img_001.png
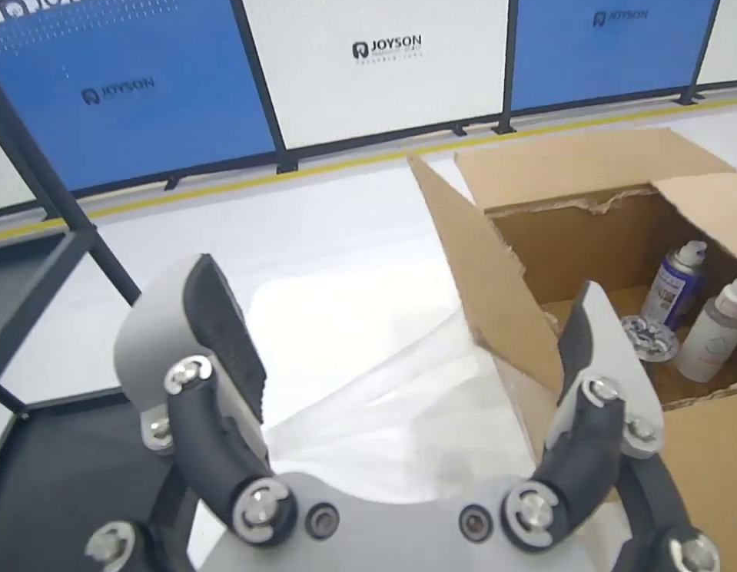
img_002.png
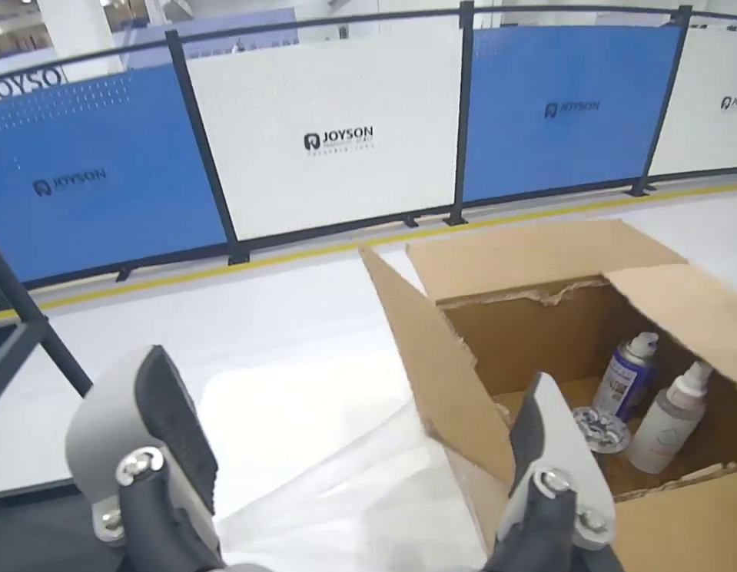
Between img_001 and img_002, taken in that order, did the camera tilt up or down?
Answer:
Up
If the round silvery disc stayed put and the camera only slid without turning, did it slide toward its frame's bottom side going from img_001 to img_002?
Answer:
No
